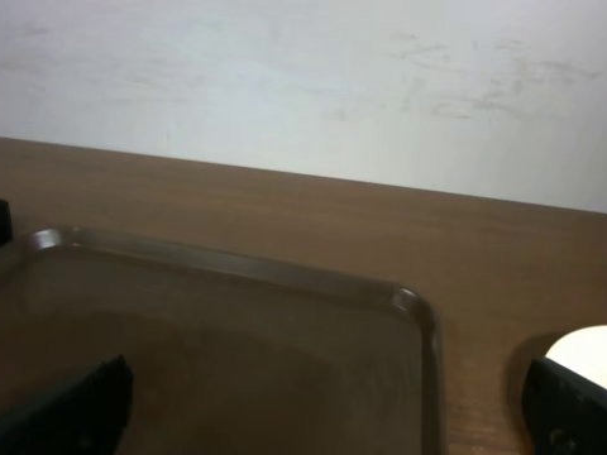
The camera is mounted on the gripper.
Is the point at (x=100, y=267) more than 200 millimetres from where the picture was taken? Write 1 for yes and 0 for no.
1
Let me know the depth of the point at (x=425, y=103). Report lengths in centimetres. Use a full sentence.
Seen from the camera, the point at (x=425, y=103) lies at a depth of 56.0 centimetres.
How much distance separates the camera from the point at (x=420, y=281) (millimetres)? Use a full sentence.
The point at (x=420, y=281) appears at a camera distance of 414 millimetres.
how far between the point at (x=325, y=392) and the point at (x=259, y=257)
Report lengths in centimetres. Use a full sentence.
The estimated distance from the point at (x=259, y=257) to the point at (x=325, y=392) is 18.1 centimetres.
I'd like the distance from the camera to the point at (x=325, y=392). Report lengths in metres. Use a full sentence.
The point at (x=325, y=392) has a depth from the camera of 0.289 metres.
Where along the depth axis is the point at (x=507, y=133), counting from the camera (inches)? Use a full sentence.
Seen from the camera, the point at (x=507, y=133) lies at a depth of 22.0 inches.
